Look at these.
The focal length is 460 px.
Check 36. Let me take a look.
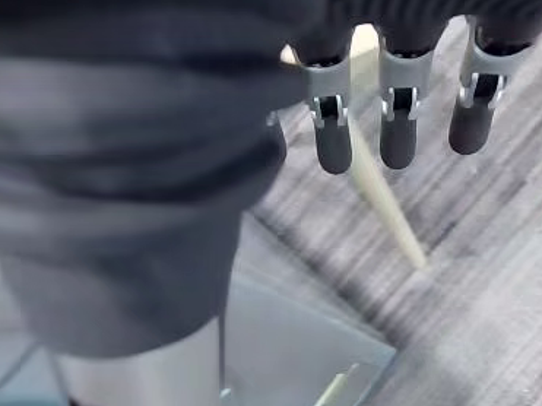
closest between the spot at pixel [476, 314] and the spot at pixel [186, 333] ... the spot at pixel [186, 333]
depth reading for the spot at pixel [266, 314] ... 33.5 cm
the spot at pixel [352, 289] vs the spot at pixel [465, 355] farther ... the spot at pixel [352, 289]
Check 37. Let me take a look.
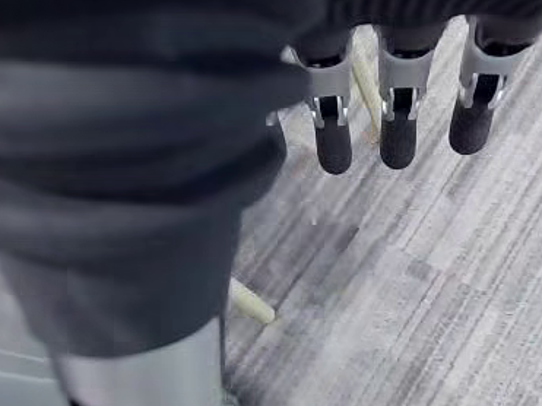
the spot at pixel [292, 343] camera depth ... 64.8 cm
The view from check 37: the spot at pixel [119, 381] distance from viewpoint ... 6.5 cm
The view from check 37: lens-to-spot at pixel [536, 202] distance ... 61.6 cm
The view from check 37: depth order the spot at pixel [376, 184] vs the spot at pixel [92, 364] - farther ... the spot at pixel [376, 184]
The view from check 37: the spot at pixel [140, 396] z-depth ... 6.6 cm
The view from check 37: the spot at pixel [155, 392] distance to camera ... 6.7 cm
